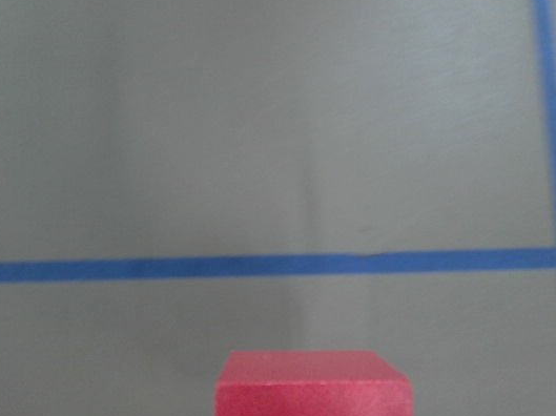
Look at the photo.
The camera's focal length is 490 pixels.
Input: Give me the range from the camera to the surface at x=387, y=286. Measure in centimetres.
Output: 23.4
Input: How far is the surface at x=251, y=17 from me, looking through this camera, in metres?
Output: 0.261
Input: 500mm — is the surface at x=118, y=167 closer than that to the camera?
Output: Yes.
